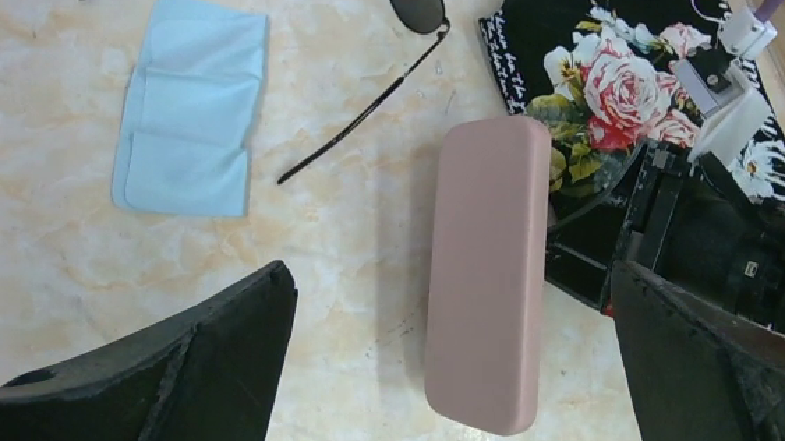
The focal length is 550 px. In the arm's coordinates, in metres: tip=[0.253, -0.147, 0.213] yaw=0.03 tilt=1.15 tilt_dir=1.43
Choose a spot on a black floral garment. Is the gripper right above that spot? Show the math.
Black floral garment: at (584, 38)
Where the gripper would land: (341, 313)
Error right in the image ≈ 0.160 m
Error up in the image ≈ 0.196 m
Image right, in the arm's axes = (cos(yaw), sin(yaw)) = (cos(0.03), sin(0.03)) = (1.000, 0.030)
Image up, in the arm's axes = (-sin(yaw), cos(yaw)) = (-0.030, 1.000)
Move = error right * image right + error up * image up = 0.160 * (1.000, 0.030) + 0.196 * (-0.030, 1.000) = (0.154, 0.201) m
Target = tip + move = (0.253, -0.147) + (0.154, 0.201) = (0.407, 0.054) m
Distance to move = sqrt(0.154^2 + 0.201^2) = 0.253 m
Lined up (within 0.02 m)? 0.253 >= 0.02, so no
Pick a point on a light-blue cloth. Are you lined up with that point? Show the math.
Light-blue cloth: at (197, 83)
Where the gripper would land: (341, 313)
Error right in the image ≈ -0.093 m
Error up in the image ≈ 0.129 m
Image right, in the arm's axes = (cos(yaw), sin(yaw)) = (cos(0.03), sin(0.03)) = (1.000, 0.030)
Image up, in the arm's axes = (-sin(yaw), cos(yaw)) = (-0.030, 1.000)
Move = error right * image right + error up * image up = -0.093 * (1.000, 0.030) + 0.129 * (-0.030, 1.000) = (-0.097, 0.126) m
Target = tip + move = (0.253, -0.147) + (-0.097, 0.126) = (0.156, -0.021) m
Distance to move = sqrt((-0.097)^2 + 0.126^2) = 0.159 m
Lined up (within 0.02 m)? 0.159 >= 0.02, so no
